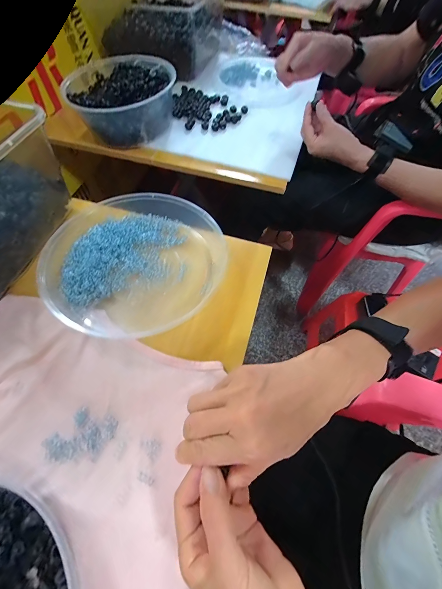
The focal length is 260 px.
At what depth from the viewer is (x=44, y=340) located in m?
0.314

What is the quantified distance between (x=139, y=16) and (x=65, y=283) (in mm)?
781

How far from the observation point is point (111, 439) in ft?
0.876

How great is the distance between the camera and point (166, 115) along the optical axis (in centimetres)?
57.1

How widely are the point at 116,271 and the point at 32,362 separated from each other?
145mm

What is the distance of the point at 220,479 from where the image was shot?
0.188m

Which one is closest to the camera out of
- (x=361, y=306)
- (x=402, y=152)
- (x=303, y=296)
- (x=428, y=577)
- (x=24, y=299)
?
(x=428, y=577)

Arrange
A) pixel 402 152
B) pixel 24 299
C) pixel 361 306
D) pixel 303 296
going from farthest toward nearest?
pixel 303 296, pixel 361 306, pixel 402 152, pixel 24 299

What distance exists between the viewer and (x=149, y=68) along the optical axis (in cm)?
57.2

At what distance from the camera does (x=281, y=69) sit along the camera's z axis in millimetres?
505

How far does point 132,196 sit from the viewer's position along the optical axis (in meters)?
0.399

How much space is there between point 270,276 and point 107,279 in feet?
2.472

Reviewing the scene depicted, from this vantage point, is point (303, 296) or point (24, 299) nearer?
point (24, 299)

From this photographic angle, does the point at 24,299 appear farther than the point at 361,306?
No

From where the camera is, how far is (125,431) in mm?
271

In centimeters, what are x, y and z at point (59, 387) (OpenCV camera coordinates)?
(-18.3, 10.5, 29.1)

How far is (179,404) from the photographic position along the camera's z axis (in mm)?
285

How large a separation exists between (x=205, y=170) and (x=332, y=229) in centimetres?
34.2

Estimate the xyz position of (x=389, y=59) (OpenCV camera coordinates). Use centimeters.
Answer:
(42.5, -59.1, 65.0)

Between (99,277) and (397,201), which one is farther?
(397,201)

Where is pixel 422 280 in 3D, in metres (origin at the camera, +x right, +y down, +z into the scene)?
(0.798, -0.055, 1.022)

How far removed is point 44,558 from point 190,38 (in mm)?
951

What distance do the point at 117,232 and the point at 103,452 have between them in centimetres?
27.7
